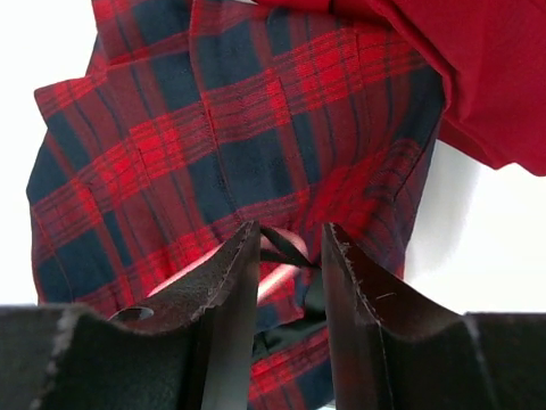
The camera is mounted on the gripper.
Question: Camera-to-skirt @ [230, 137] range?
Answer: Estimated at 28.1 centimetres.

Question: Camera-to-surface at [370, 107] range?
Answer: Estimated at 24.2 centimetres.

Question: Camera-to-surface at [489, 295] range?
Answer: Estimated at 28.9 centimetres.

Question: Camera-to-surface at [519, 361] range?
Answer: Estimated at 3.4 centimetres.

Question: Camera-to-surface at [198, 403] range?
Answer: Estimated at 7.2 centimetres.

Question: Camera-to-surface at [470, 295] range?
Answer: Estimated at 29.6 centimetres.

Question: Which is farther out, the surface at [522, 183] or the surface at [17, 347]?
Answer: Looks like the surface at [522, 183].

